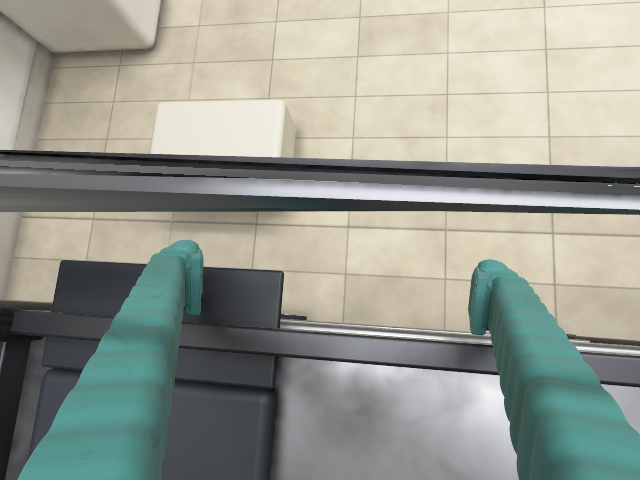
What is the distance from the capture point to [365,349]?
0.296 m

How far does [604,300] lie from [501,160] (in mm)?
489

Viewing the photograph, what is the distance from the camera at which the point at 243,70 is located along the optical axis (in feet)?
4.827

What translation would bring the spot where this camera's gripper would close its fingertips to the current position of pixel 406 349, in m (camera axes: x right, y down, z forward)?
(0.050, 0.047, -0.010)

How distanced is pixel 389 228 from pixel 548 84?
0.672 metres

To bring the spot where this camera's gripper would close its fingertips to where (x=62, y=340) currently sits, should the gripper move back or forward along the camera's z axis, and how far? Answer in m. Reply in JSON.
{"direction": "forward", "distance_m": 0.040}

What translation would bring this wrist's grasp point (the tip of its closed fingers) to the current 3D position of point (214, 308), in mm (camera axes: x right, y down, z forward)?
(-95, 24, 25)

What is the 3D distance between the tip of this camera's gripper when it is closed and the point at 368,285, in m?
0.971

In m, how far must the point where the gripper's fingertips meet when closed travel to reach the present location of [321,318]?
0.981

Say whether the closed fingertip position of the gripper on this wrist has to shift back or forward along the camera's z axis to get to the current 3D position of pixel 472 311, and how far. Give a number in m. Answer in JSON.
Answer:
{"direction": "back", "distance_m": 0.040}

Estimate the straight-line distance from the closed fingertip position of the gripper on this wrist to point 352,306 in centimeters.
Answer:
97.0

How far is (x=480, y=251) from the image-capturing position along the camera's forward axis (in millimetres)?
1224

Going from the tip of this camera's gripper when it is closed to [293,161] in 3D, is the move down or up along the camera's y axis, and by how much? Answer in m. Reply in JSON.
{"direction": "up", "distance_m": 0.048}

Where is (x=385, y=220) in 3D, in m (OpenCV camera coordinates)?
(0.204, -0.061, 1.287)

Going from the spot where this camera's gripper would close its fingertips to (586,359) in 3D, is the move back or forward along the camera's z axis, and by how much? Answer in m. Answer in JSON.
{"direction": "back", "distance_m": 0.029}

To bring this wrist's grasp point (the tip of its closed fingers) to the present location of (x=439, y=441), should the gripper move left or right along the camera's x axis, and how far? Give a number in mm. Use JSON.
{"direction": "right", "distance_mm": 79}

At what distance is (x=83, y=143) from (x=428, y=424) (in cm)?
161.4

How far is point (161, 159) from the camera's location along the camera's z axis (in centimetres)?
9.7

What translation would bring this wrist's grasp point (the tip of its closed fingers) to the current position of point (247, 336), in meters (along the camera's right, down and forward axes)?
(-0.066, 0.043, 0.010)

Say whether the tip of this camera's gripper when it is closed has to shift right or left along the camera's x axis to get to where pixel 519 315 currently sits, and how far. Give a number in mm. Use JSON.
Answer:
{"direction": "right", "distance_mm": 79}
